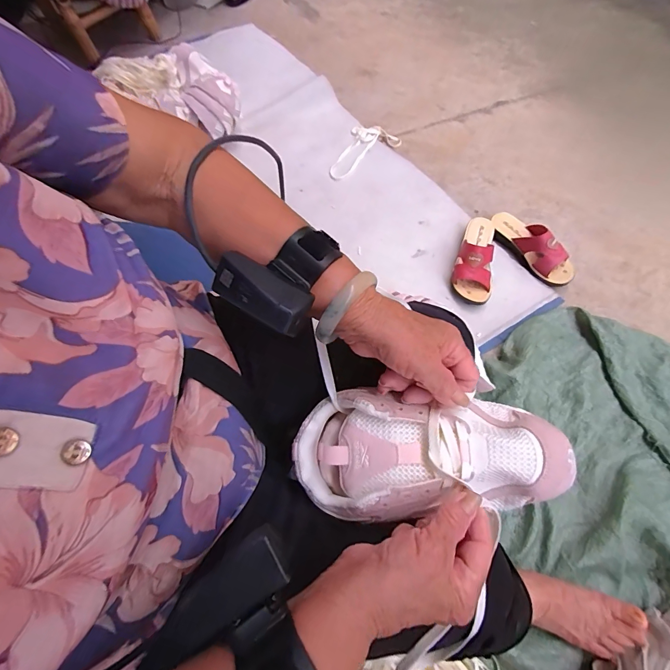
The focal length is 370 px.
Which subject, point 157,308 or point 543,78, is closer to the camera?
point 157,308

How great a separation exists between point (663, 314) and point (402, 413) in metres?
0.839

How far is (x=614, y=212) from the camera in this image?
90.1 centimetres

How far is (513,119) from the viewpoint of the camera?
1.099 meters

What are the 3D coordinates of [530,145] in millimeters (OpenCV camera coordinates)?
(537, -519, 1018)

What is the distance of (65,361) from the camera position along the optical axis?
0.619ft

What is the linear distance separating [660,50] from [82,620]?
1893 mm

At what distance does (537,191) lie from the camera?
38.15 inches

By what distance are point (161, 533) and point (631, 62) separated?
1.744 meters

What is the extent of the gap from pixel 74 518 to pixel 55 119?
0.679ft

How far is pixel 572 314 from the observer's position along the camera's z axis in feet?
2.640

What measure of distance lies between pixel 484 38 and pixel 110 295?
1.635 meters

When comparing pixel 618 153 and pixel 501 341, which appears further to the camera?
pixel 618 153

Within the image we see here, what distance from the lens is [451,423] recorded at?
0.307 m

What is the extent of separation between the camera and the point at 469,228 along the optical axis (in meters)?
0.908

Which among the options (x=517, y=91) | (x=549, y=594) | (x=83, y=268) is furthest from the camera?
(x=517, y=91)

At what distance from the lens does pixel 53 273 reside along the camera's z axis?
7.18 inches

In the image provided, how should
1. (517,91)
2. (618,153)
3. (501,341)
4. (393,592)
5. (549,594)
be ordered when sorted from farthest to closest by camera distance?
(517,91) > (618,153) > (501,341) > (549,594) > (393,592)

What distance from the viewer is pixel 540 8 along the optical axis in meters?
1.388

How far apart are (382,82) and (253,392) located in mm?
1279

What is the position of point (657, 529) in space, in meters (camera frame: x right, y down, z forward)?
(0.509, 0.308, 0.582)

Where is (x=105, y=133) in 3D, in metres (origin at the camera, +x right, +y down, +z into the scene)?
(-0.136, -0.120, 0.223)

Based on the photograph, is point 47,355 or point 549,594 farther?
point 549,594
